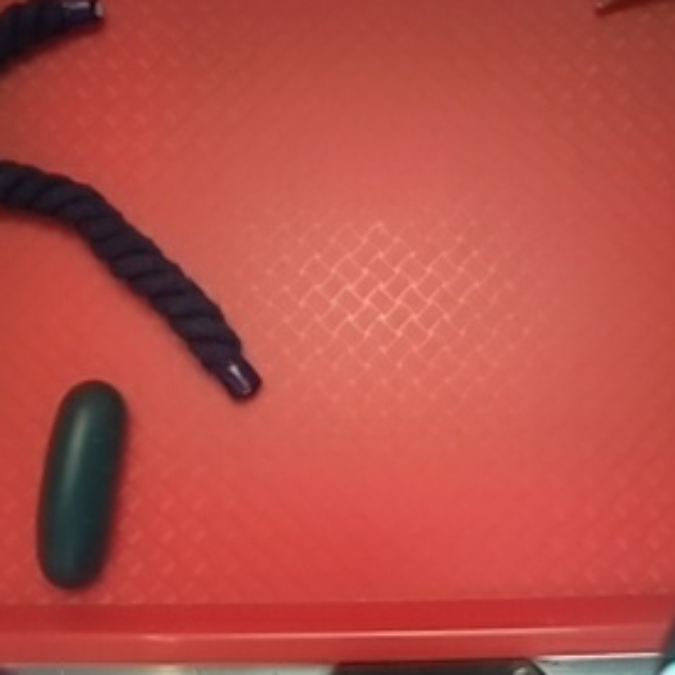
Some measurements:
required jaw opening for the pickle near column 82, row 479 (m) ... 0.026
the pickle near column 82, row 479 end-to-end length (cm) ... 7.6
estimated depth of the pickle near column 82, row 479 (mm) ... 295
